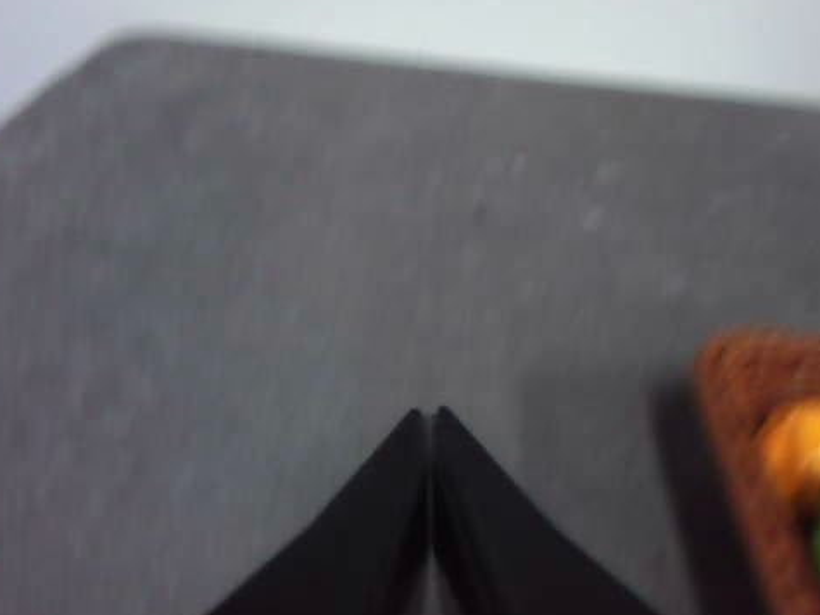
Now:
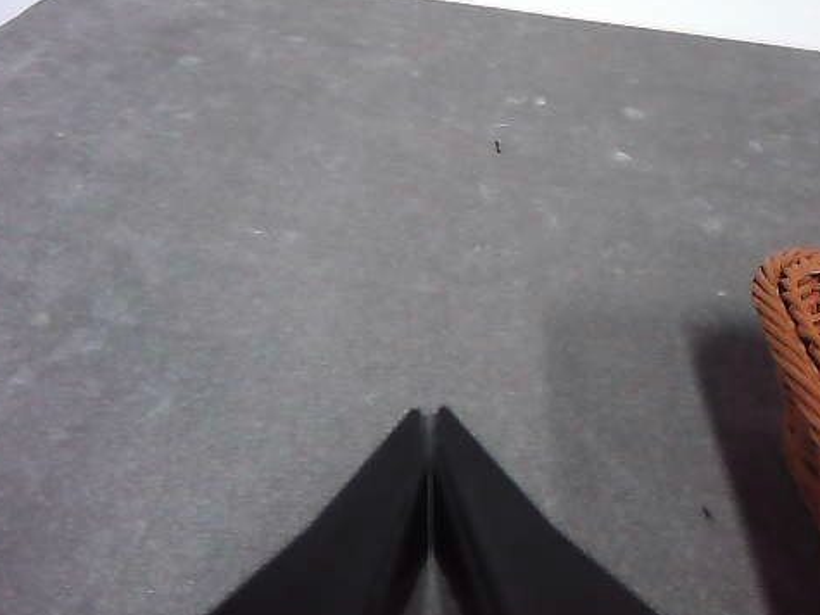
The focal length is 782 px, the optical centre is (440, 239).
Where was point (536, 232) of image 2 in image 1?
[513, 296]
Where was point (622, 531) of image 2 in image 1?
hidden
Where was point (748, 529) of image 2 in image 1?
[694, 571]
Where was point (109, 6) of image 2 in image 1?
[118, 81]
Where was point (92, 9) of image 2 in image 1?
[102, 85]
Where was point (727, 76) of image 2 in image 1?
[694, 133]
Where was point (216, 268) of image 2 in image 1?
[226, 342]
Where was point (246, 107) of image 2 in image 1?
[248, 182]
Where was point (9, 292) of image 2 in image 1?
[44, 372]
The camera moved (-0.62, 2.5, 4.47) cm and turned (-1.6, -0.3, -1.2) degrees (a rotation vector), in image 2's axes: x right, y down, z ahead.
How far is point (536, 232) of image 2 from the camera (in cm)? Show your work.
Match in image 1: (513, 296)
Lens distortion: small
With the camera's turn undone = (513, 296) rotated by (1.6, 0.3, 1.2) degrees = (516, 276)
Disparity in y = 276 - 232 = 44 px
Pixels from centre = 276 - 239 = 37 px
Depth = (focal length * move down - pixels from centre * move ahead) / disparity = (782 * 2.5 - 37 * 4.47) / 44 = (1955 - 165.39) / 44 = 1789.61 / 44 = 40.7 cm
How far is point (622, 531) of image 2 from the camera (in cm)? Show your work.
Match in image 1: hidden, so can't triangulate
Depth by eye ~ 26.0 cm
